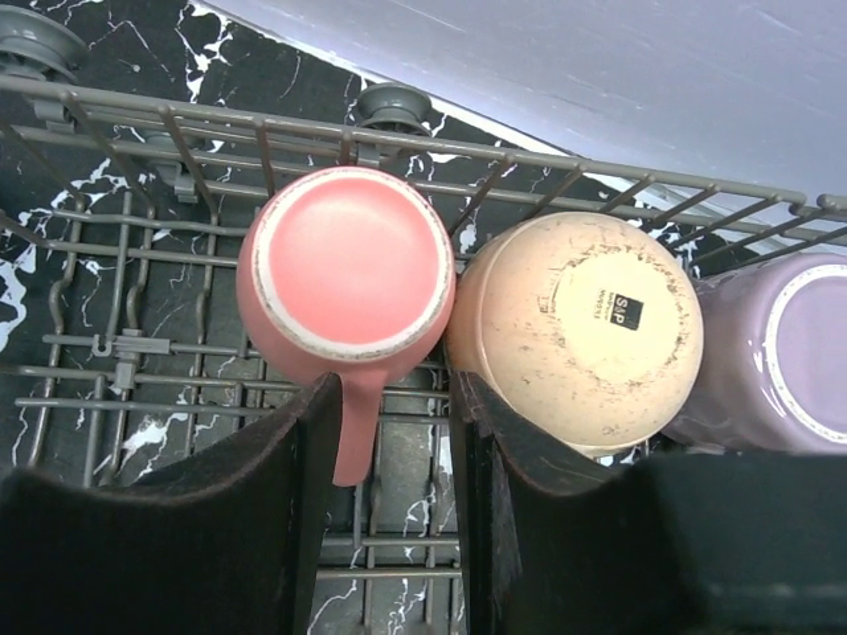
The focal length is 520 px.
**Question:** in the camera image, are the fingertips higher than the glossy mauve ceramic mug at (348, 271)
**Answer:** No.

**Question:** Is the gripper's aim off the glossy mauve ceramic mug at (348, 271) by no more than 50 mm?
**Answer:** yes

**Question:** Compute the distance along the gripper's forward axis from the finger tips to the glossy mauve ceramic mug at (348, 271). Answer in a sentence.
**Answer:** The forward offset of the glossy mauve ceramic mug at (348, 271) from the gripper's fingertips along the tool axis is 2.4 cm.

